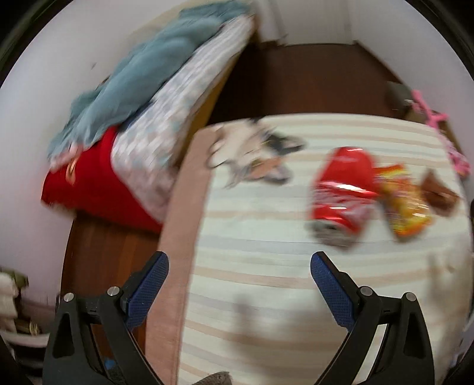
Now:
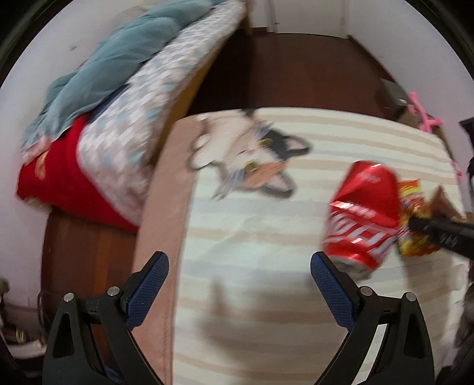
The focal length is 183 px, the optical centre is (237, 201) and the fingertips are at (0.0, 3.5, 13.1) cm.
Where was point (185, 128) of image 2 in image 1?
[204, 137]
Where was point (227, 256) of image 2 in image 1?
[234, 232]
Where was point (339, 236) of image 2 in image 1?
[322, 205]
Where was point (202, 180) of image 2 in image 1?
[217, 175]
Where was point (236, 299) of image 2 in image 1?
[241, 277]
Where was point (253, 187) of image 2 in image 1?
[257, 177]
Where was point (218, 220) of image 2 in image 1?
[229, 203]
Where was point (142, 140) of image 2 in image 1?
[169, 146]
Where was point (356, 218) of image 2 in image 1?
[336, 191]
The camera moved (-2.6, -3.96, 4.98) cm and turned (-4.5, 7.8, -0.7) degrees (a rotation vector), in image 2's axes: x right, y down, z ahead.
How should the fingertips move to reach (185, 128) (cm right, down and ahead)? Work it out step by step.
Same point in image 1: (204, 137)
Lens distortion: too large to triangulate
Depth by eye: about 28.4 cm
Right of the camera: about -8.8 cm
Down from the camera: about -12.3 cm
From the fingertips = (right, down, depth) - fingertips = (-8.8, -12.3, 28.4) - (0.0, 3.5, 13.1) = (-8.8, -15.8, 15.3) cm
Between the fingers? no
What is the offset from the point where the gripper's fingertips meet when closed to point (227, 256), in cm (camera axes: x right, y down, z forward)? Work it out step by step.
Same point in image 1: (234, 232)
Lens distortion: small
Corrected for the turn = (234, 232) rotated by (4.5, -7.8, 0.7) degrees = (209, 217)
Disparity in y = 217 - 256 = -39 px
Pixels from centre = 217 - 201 = 16 px
Depth = (focal length * move down - pixels from centre * move ahead) / disparity = (183 * (-3.96) - 16 * 4.98) / (-39) = (-724.68 - 79.68) / (-39) = -804.36 / (-39) = 20.6 cm
Right of the camera: about -1.1 cm
Down from the camera: about 6.5 cm
From the fingertips = (right, down, depth) - fingertips = (-1.1, 6.5, 20.6) - (0.0, 3.5, 13.1) = (-1.1, 3.0, 7.5) cm
Between the fingers? no
